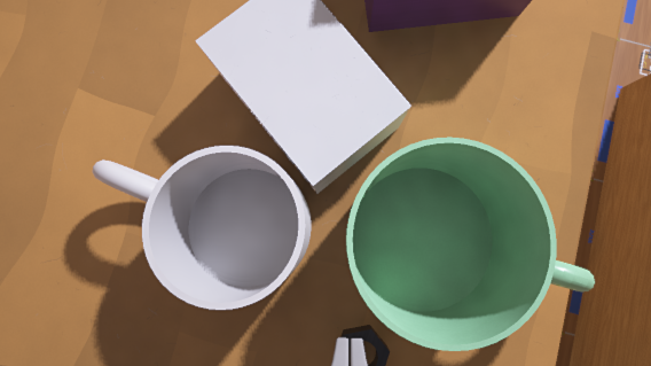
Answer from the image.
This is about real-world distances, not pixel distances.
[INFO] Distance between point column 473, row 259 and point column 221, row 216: 5.6 in
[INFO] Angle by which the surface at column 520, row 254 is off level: 89 deg
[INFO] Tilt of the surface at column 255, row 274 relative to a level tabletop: 0 deg
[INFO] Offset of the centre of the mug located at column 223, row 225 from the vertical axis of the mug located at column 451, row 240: 3.8 in
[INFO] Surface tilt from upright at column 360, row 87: 90 deg
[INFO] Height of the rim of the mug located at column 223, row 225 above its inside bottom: 2.2 in
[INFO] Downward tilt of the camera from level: 84 deg
